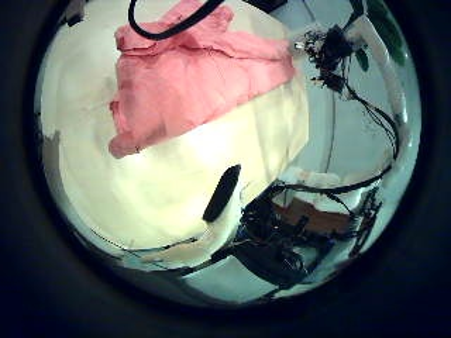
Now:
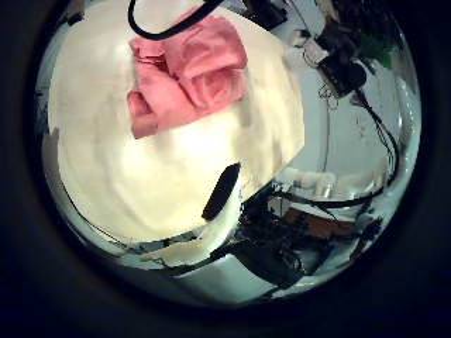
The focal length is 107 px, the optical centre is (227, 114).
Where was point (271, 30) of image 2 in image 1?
[271, 12]
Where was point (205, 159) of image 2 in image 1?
[194, 176]
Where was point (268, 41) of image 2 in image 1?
[268, 24]
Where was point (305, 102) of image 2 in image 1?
[310, 90]
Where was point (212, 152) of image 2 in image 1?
[202, 167]
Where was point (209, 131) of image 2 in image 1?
[195, 145]
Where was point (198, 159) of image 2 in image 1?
[186, 177]
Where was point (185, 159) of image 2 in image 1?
[171, 178]
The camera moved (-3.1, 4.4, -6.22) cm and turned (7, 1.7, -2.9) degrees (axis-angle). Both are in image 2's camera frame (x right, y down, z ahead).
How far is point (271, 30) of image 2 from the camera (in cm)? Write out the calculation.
Match in image 1: (271, 12)
Lens distortion: too large to triangulate
Depth: about 118.0 cm
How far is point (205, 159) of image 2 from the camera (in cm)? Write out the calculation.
Match in image 1: (194, 176)
Lens distortion: too large to triangulate
Depth: about 25.5 cm
